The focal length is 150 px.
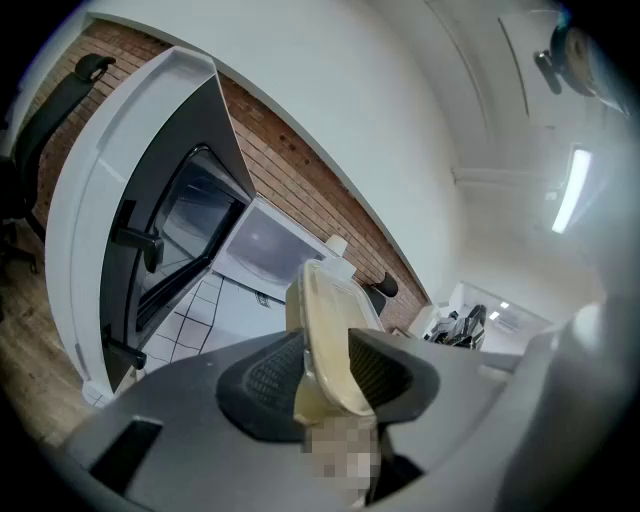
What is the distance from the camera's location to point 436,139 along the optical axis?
1.12m

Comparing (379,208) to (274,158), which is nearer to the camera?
(274,158)

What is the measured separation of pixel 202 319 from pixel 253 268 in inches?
9.62

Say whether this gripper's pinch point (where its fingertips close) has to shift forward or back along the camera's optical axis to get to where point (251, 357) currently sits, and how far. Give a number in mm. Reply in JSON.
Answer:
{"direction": "back", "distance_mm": 47}

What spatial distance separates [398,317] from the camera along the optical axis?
2.00 meters

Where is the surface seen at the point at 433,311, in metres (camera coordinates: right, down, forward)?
(2.069, 1.042, 2.326)

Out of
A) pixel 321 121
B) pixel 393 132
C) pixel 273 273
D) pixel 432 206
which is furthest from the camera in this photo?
pixel 432 206

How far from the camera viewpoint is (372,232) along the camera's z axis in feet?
3.98

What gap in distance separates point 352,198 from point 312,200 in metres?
0.31

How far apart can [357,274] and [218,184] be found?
125.2cm

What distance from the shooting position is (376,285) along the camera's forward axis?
1.24 m

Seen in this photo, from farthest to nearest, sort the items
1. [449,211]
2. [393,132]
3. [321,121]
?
[449,211]
[393,132]
[321,121]

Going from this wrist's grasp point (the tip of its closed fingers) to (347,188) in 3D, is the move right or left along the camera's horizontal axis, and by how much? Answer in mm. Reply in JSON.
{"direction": "right", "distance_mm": 163}

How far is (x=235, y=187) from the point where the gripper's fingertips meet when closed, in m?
0.20

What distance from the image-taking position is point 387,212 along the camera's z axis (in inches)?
40.91

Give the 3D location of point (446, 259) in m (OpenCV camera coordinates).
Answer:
(1.906, 0.065, 1.923)

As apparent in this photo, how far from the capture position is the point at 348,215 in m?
1.06

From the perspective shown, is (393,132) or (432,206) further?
(432,206)

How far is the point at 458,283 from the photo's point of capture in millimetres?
2702

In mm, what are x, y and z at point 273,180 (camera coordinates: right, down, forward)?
(-265, -414, 765)

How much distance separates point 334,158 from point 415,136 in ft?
2.98

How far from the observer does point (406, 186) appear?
1.06 metres

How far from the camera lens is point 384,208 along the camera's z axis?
3.323 ft

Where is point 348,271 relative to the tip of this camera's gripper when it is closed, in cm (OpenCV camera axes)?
(8.9, 0.5, 42.7)

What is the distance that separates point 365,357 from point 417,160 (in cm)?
153.4

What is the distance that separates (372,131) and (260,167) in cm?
73.3

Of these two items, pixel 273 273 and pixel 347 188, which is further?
pixel 347 188
